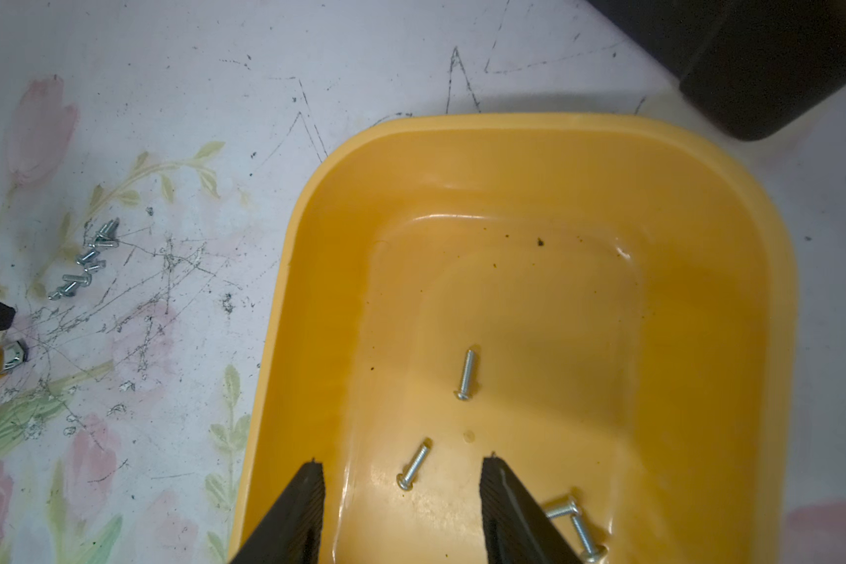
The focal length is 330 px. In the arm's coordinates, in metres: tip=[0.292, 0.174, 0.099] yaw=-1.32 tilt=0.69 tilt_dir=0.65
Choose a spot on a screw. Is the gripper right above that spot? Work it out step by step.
Screw: at (405, 479)
Spot straight below the gripper: (447, 420)
Error right in the image ≈ -0.023 m
Error up in the image ≈ -0.028 m
Image right, in the arm's axes = (cos(yaw), sin(yaw)) = (cos(-1.32), sin(-1.32)) = (0.248, -0.969)
Image up, in the arm's axes = (-sin(yaw), cos(yaw)) = (0.969, 0.248)
Move = error right × image right + error up × image up = -0.023 × (0.248, -0.969) + (-0.028) × (0.969, 0.248) = (-0.033, 0.015) m
Goal = tip + move = (0.292, 0.174) + (-0.033, 0.015) = (0.259, 0.189) m
Distance to move = √((-0.033)² + 0.015²) = 0.036 m
Lined up (within 0.02 m)? 0.036 ≥ 0.02, so no
